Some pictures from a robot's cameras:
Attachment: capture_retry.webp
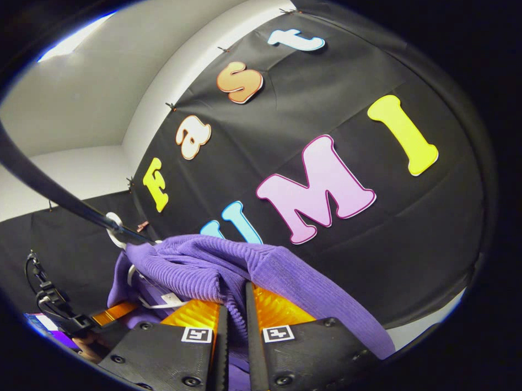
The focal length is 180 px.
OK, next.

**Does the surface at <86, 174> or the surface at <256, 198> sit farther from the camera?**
The surface at <86, 174>.

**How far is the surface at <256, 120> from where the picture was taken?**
61.9 cm.

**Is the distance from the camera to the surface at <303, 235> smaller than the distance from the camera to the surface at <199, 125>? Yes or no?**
Yes.

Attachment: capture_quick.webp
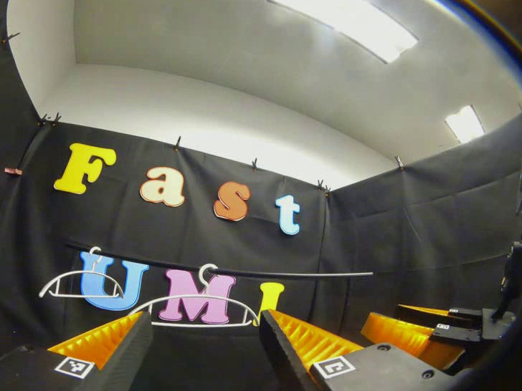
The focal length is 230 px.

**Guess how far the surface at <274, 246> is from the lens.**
123.2 cm.

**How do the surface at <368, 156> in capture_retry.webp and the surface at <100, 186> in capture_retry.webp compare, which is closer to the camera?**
The surface at <368, 156> in capture_retry.webp.

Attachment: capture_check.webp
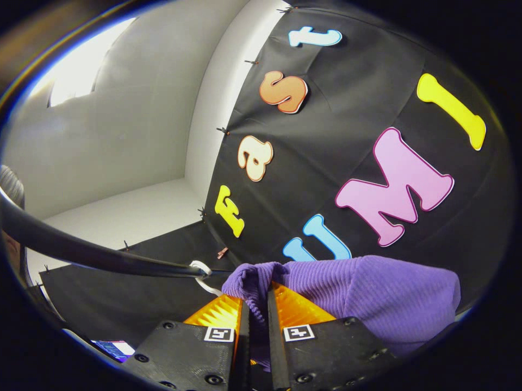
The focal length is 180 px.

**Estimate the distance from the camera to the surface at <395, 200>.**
40.7 cm.

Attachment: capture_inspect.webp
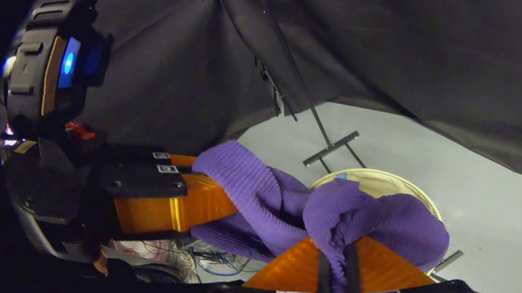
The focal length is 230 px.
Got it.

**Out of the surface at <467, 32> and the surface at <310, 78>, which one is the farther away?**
The surface at <310, 78>.

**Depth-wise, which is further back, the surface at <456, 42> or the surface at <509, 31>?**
The surface at <456, 42>.

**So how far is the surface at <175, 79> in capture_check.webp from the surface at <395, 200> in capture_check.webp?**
231.7 cm.

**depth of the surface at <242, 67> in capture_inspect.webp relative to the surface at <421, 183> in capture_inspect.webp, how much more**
41.5 cm.

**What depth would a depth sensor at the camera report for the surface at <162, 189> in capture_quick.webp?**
110.5 cm.

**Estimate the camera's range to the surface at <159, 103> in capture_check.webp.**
152.8 cm.

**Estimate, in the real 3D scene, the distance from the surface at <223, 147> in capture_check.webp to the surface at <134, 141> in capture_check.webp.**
154.4 cm.

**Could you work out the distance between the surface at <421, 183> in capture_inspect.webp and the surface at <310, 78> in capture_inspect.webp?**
56.8 cm.

